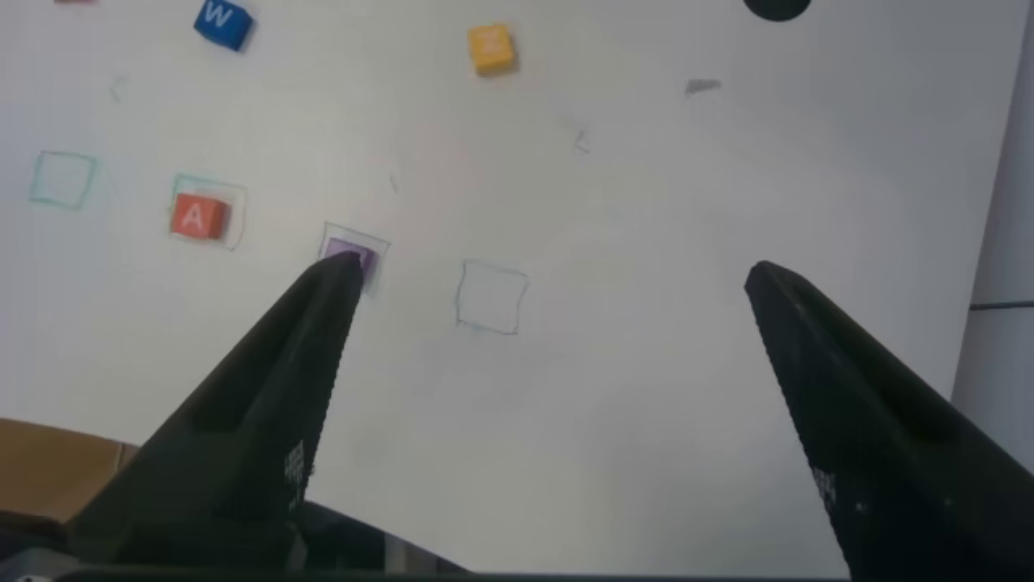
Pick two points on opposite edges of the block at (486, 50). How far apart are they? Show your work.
Actual size: about 3.2 cm
Endpoints: (470, 54), (511, 44)
Size in pixels = sqrt((511 - 470)^2 + (54 - 44)^2) = 42 px
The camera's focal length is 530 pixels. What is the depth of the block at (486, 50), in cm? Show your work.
Depth = focal length * actual size / size in pixels = 530 * 3.2 / 42 = 40.4 cm
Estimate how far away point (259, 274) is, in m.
0.402
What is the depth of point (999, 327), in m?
0.399
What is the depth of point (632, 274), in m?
0.403
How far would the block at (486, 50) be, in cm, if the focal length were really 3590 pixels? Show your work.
Depth = focal length * actual size / size in pixels = 3590 * 3.2 / 42 = 273.5 cm
